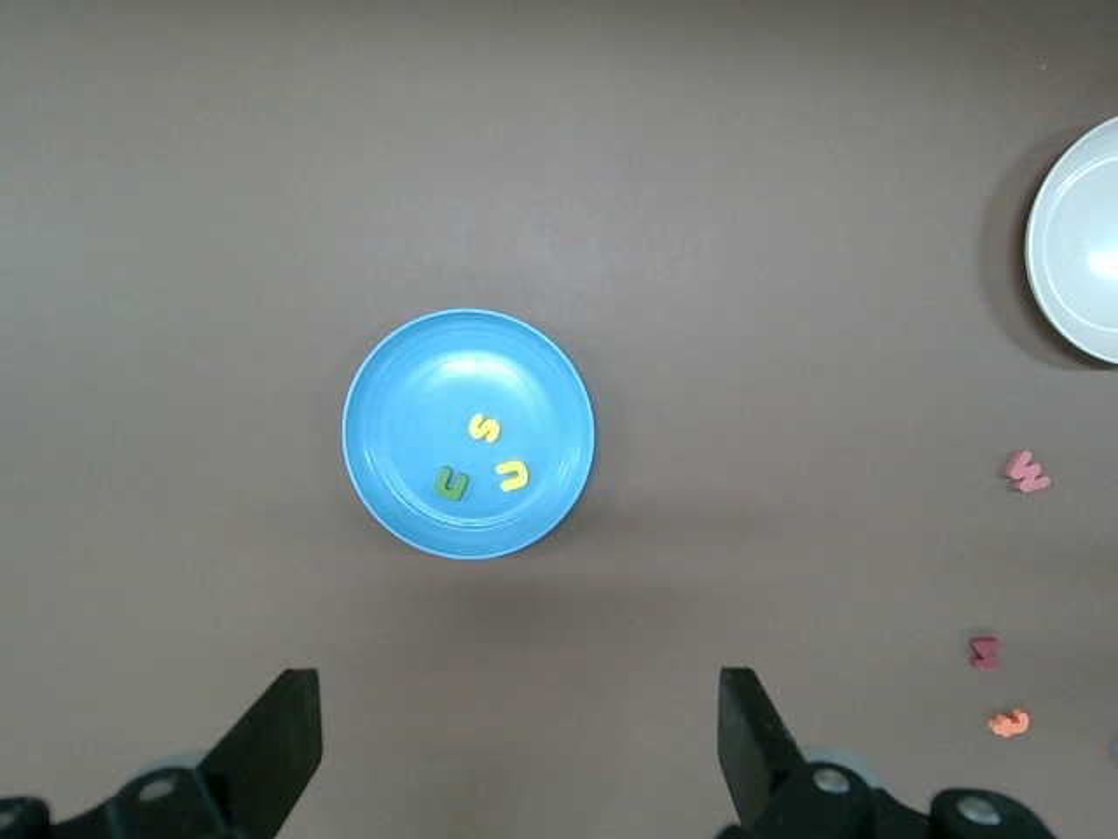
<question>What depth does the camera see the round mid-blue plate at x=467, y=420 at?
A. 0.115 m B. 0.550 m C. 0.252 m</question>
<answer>B. 0.550 m</answer>
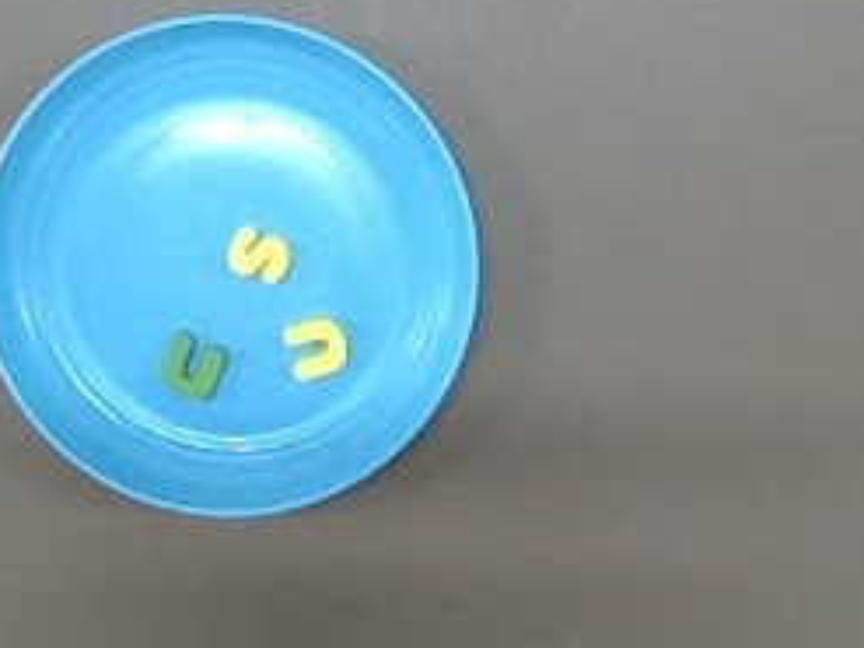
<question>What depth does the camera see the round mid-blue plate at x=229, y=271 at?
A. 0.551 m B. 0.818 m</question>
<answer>A. 0.551 m</answer>
